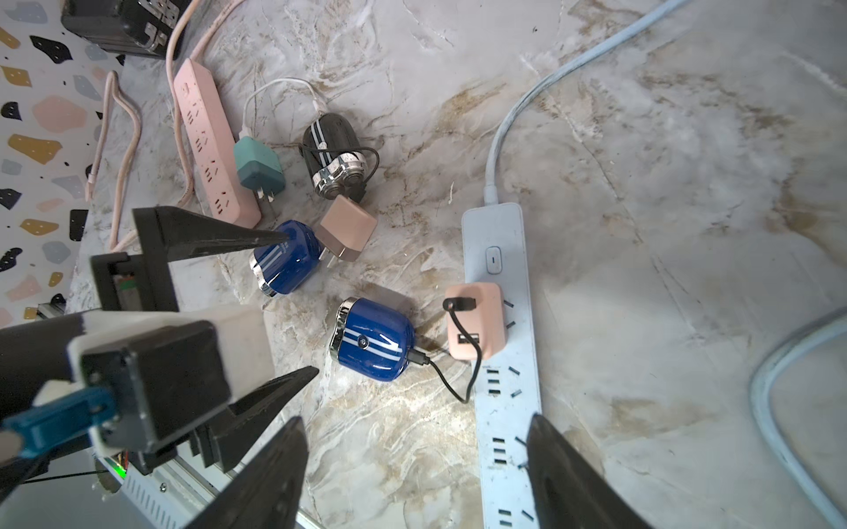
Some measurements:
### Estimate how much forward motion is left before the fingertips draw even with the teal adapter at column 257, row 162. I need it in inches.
About 9.7in along the axis.

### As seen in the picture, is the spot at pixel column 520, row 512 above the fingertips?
No.

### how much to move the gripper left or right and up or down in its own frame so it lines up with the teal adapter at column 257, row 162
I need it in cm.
Move the gripper 16.3cm left and 3.9cm up.

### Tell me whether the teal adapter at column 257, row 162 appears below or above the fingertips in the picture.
The teal adapter at column 257, row 162 appears above the fingertips in the picture.

